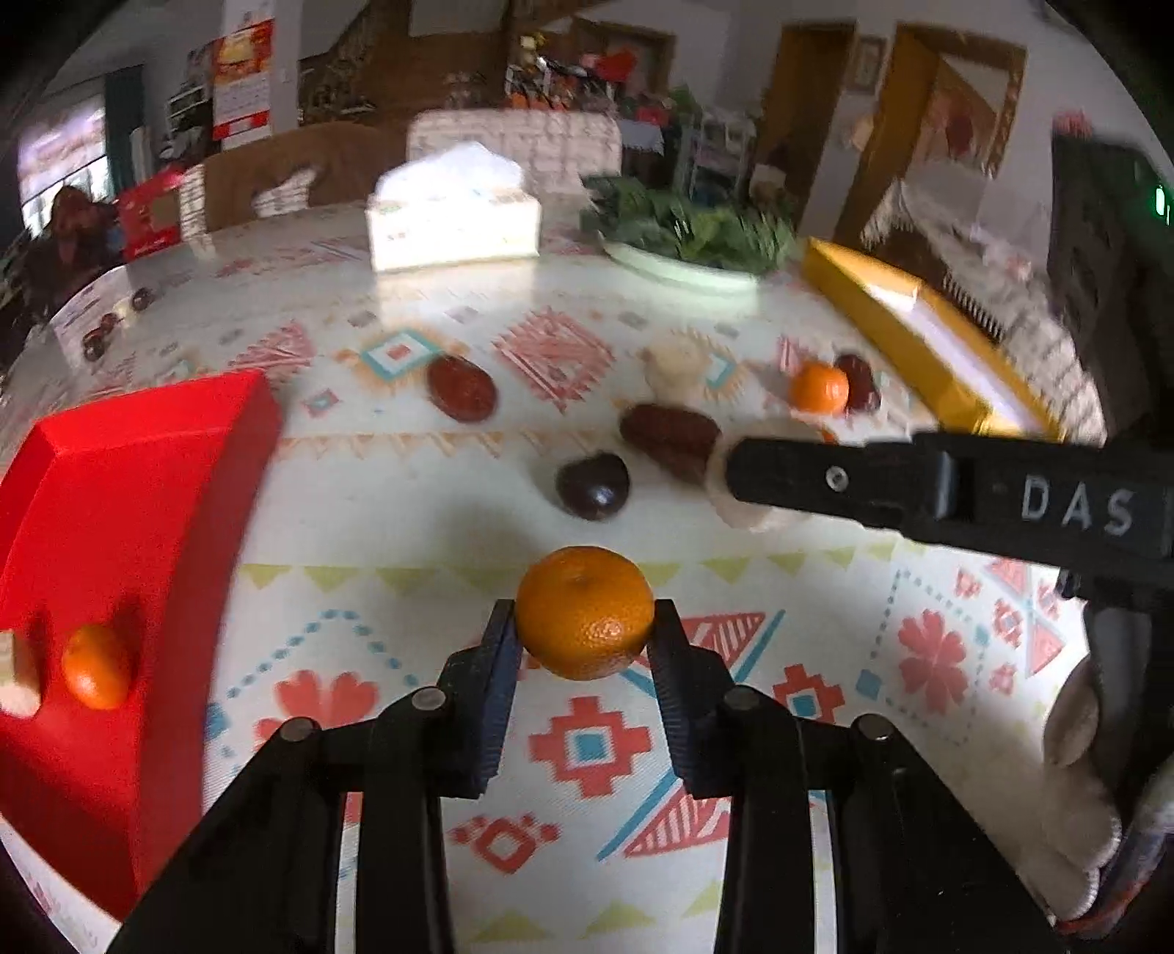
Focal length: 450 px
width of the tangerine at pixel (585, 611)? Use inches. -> 1.4 inches.
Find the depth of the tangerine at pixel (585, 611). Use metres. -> 0.105 metres.
